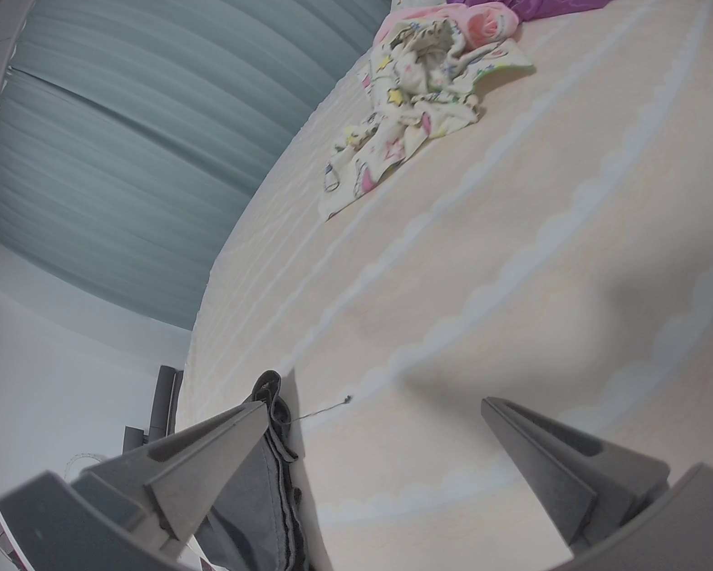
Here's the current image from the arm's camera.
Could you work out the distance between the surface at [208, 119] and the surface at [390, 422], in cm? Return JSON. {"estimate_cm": 167.2}
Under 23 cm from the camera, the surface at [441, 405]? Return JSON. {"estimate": true}
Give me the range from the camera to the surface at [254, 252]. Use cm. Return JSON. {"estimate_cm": 56.0}
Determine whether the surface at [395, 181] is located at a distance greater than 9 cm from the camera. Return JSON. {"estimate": true}
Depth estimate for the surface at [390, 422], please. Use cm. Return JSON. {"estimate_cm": 13.0}
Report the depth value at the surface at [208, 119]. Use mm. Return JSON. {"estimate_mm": 1073}
